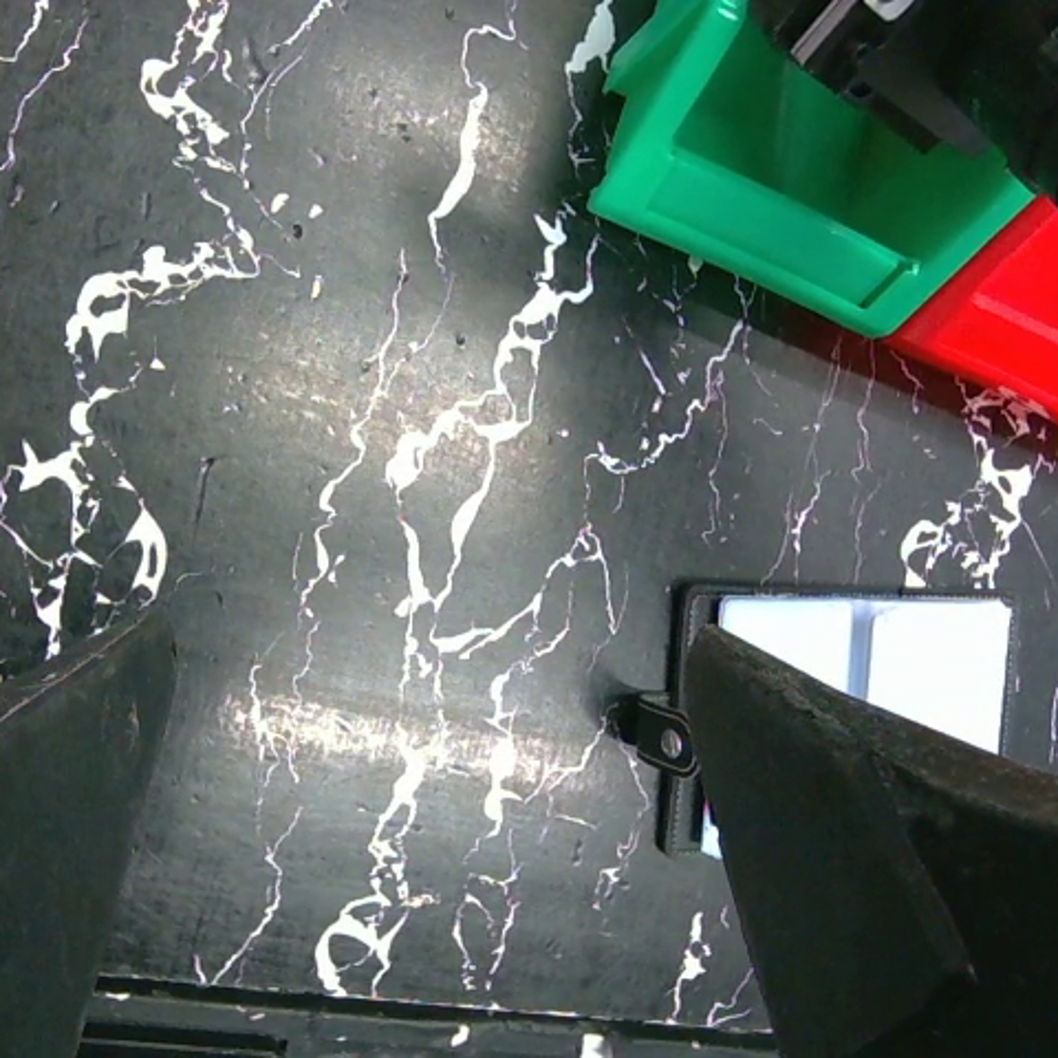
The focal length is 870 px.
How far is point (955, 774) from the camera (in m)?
0.084
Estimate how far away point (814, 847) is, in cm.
9.9
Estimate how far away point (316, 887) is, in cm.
29.1
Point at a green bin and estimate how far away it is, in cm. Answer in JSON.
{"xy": [724, 104], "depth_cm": 31.2}
